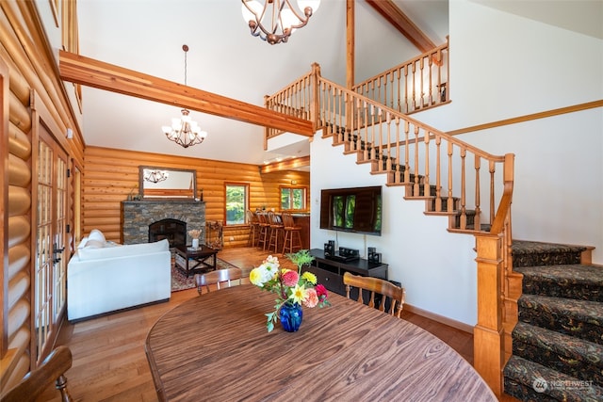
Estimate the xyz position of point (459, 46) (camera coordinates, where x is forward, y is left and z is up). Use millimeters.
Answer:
(3777, -2368, 2319)

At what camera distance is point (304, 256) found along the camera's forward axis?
4.29 ft

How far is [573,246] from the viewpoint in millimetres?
2717

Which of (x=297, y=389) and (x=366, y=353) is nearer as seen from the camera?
(x=297, y=389)

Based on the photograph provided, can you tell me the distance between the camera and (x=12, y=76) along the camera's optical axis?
1.19 metres

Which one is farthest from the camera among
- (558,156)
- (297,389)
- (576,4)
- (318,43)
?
(318,43)

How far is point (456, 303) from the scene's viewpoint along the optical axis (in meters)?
2.69

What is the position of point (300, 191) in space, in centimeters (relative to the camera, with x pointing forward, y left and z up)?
(996, 6, 37)

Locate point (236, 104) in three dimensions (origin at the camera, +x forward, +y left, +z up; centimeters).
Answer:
(350, 90, 135)

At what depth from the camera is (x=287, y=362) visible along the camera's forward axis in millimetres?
970

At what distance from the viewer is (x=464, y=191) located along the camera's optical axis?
104 inches

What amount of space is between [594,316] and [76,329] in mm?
4499

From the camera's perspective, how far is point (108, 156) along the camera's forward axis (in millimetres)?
6008

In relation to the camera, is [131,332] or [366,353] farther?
[131,332]

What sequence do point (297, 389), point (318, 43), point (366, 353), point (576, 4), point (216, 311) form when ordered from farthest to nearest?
point (318, 43) > point (576, 4) > point (216, 311) > point (366, 353) > point (297, 389)

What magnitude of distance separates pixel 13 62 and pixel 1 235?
85 centimetres

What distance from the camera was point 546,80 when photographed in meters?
3.04

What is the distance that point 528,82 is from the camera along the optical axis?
3.18 metres

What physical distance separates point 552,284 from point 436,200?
3.91ft

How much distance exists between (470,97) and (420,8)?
305 cm

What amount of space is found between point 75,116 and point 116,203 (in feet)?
10.1

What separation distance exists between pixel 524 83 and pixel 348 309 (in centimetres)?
377
